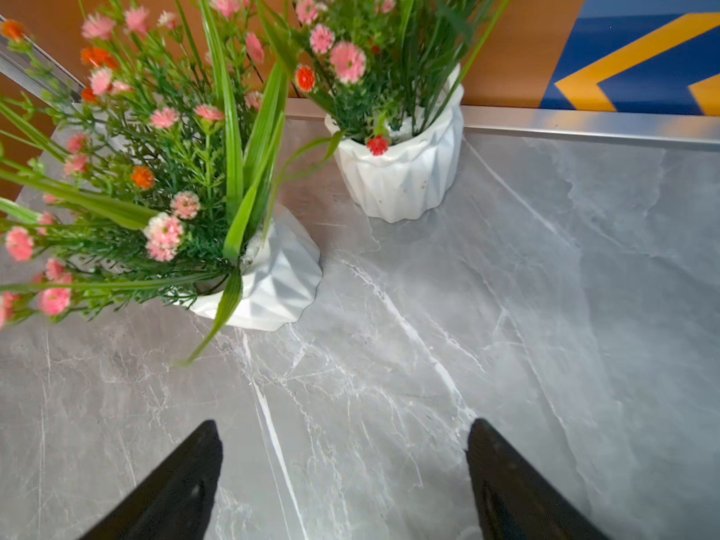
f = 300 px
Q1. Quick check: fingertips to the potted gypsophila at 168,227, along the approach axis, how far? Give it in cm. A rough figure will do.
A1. 4 centimetres

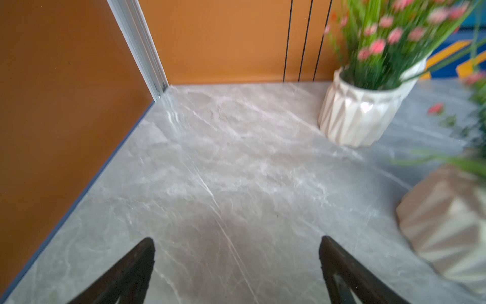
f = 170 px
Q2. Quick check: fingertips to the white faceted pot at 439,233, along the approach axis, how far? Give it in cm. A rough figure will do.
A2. 3 centimetres

